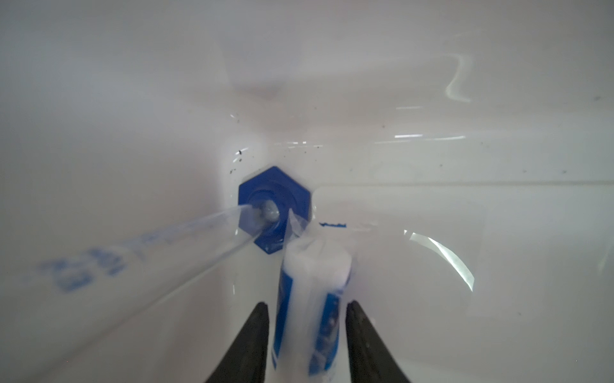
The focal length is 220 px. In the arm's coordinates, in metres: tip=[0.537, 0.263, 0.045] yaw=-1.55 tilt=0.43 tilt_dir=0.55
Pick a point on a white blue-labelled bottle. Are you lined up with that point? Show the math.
White blue-labelled bottle: pixel (312, 265)
Spot straight below the gripper: (302, 314)
Offset right in the image ~ 0.005 m
Offset up in the image ~ 0.024 m
Image right, in the arm's axes = (cos(yaw), sin(yaw)) = (cos(-1.55), sin(-1.55)) = (0.021, -1.000)
Image up, in the arm's axes = (-sin(yaw), cos(yaw)) = (1.000, 0.021)
Move = offset right * image right + offset up * image up = 0.005 * (0.021, -1.000) + 0.024 * (1.000, 0.021) = (0.024, -0.004) m
Goal = tip + move = (0.537, 0.263) + (0.024, -0.004) = (0.561, 0.259) m
Distance to move = sqrt(0.024**2 + (-0.004)**2) = 0.024 m
Lined up (within 0.02 m)? 0.024 >= 0.02, so no
